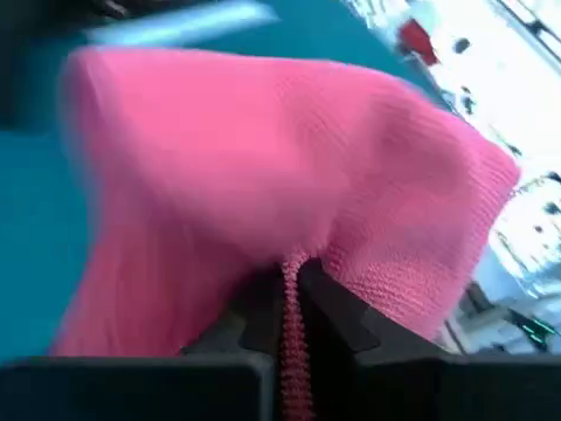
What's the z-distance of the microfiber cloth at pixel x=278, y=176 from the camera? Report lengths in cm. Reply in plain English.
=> Seen from the camera, the microfiber cloth at pixel x=278, y=176 lies at a depth of 9.2 cm.
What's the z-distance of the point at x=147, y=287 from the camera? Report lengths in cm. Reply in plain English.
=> Seen from the camera, the point at x=147, y=287 lies at a depth of 9.6 cm.
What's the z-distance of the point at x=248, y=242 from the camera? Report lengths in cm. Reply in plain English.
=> Seen from the camera, the point at x=248, y=242 lies at a depth of 9.2 cm.
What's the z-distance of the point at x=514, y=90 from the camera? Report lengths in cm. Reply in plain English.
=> Seen from the camera, the point at x=514, y=90 lies at a depth of 350.4 cm.
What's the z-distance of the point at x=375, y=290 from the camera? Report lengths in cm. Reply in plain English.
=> Seen from the camera, the point at x=375, y=290 lies at a depth of 9.5 cm.
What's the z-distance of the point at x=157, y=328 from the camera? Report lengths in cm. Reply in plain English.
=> Seen from the camera, the point at x=157, y=328 lies at a depth of 9.7 cm.
